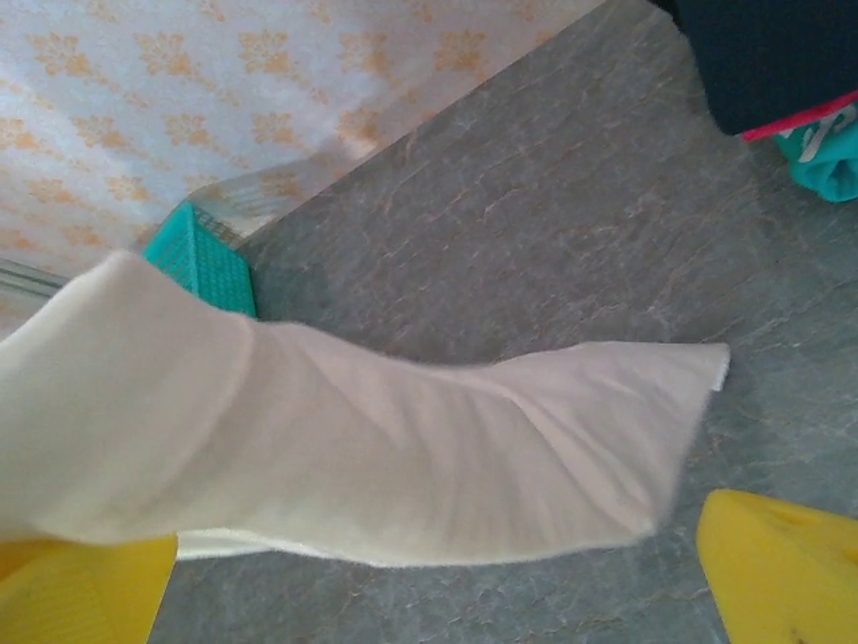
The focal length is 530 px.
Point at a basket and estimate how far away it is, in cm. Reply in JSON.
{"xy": [224, 287], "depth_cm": 63.3}
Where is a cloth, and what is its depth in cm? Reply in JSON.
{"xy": [821, 150], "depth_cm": 26.9}
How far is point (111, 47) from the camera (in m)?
0.484
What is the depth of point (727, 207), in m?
0.344
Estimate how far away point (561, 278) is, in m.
0.409
